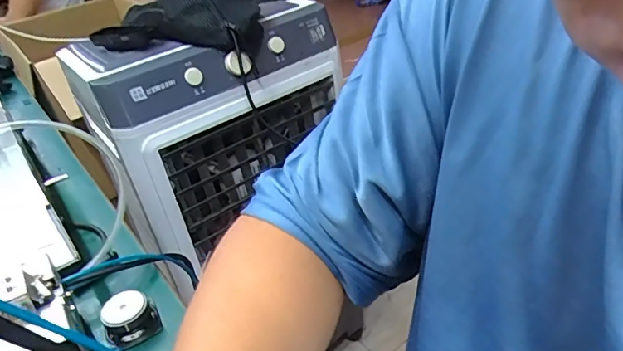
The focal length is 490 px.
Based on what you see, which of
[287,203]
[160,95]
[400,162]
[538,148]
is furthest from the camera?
[160,95]

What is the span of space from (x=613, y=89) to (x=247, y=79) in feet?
1.968

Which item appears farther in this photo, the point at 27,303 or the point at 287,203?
the point at 27,303

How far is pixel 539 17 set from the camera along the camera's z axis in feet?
0.760

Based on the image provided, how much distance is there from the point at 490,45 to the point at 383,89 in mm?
69

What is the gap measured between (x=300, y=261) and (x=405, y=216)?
7.4 cm

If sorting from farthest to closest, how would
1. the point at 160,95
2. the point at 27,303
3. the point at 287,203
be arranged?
the point at 160,95, the point at 27,303, the point at 287,203

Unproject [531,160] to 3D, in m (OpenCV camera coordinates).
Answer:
(0.106, -0.007, 0.236)

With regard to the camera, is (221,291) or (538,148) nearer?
(538,148)

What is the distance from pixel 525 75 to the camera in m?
0.235

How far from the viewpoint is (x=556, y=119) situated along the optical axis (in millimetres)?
224

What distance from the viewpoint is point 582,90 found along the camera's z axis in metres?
0.214

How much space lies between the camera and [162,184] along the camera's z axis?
2.493 ft

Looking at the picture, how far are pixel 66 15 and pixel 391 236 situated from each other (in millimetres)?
1211

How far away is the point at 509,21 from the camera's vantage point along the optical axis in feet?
0.792

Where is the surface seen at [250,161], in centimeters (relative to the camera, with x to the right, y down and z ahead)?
(-10.2, -2.3, 81.2)

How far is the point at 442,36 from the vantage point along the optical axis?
0.267m

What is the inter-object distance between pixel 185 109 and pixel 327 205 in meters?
0.450

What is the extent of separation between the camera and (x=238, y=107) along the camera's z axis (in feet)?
2.474

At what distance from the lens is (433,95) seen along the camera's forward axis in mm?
275

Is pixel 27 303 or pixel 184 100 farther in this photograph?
pixel 184 100

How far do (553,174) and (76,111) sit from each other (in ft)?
2.946

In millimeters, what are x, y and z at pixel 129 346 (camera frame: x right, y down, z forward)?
(-171, 160, 457)
